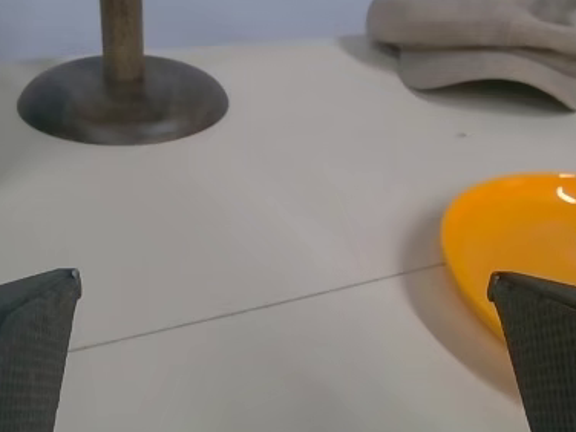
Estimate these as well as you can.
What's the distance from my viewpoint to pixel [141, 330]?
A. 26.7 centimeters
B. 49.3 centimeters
A.
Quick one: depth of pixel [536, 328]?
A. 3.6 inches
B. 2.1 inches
A.
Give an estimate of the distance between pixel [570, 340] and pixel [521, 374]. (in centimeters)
1.5 centimeters
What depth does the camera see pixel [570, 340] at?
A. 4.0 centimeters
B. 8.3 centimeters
B.
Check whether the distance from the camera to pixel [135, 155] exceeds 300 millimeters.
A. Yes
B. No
A.
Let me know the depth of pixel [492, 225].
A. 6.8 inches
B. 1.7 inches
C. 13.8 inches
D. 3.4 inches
C.
